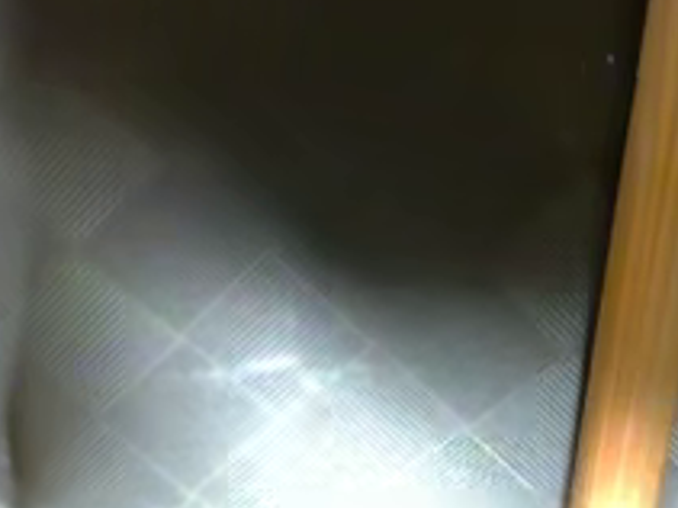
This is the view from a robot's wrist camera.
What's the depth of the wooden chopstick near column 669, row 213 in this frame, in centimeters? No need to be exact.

9 centimeters.

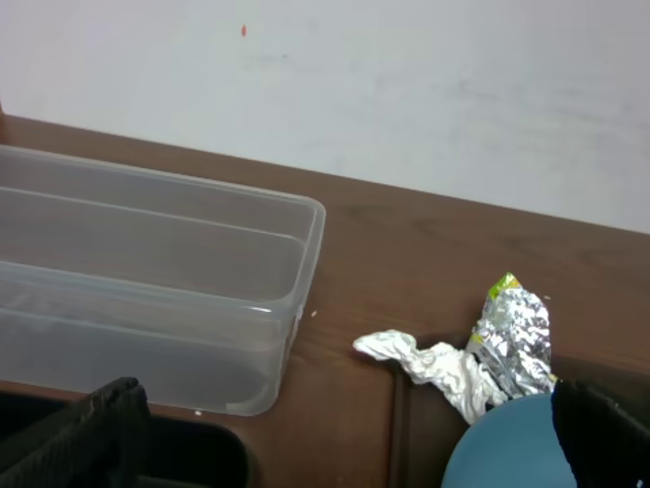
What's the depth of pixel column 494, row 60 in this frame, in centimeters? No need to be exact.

52 centimeters.

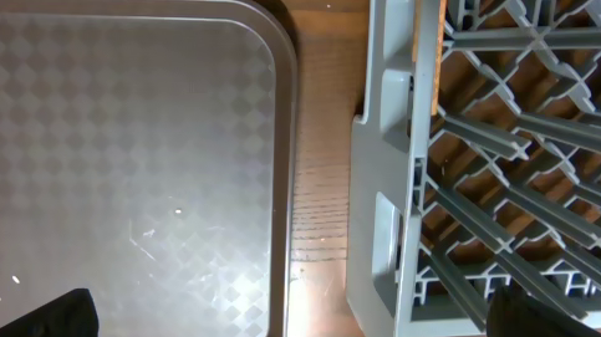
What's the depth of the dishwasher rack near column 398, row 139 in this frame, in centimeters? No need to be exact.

21 centimeters.

